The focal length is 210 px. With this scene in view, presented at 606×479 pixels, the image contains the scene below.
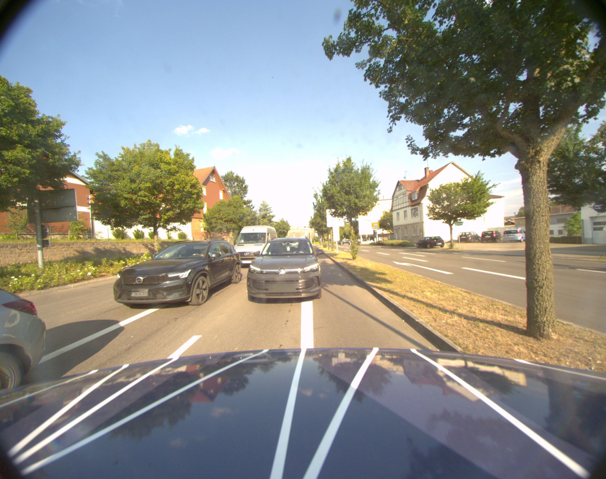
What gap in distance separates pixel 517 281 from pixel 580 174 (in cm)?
921

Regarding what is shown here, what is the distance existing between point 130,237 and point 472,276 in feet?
101

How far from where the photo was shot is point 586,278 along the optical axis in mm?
7489

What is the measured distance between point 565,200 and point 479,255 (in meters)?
5.52

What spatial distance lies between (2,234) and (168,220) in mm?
11861

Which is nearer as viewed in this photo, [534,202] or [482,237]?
[534,202]

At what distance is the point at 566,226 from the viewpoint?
3243 cm

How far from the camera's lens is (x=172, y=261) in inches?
264

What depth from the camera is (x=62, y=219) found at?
9.30 m

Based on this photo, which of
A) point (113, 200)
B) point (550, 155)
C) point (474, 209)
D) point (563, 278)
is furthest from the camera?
point (474, 209)

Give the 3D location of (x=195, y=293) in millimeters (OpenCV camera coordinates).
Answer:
(-2605, 1250, 5115)

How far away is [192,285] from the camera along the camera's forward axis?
4.95 metres

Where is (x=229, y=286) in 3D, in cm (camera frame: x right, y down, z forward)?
(-273, 162, 773)

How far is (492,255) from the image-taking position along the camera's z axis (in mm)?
16186

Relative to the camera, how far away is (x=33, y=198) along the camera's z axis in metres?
8.29

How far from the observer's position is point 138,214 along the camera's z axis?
13.7 m

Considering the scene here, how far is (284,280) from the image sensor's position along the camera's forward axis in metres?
4.70

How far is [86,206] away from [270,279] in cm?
1499

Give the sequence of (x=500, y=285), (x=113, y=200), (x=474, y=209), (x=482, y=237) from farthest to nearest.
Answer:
(x=482, y=237)
(x=474, y=209)
(x=113, y=200)
(x=500, y=285)

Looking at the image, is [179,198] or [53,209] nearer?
[53,209]

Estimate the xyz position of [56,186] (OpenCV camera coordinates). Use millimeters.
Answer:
(-10161, -2290, 8737)

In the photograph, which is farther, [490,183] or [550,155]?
[490,183]

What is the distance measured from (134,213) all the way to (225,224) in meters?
10.6
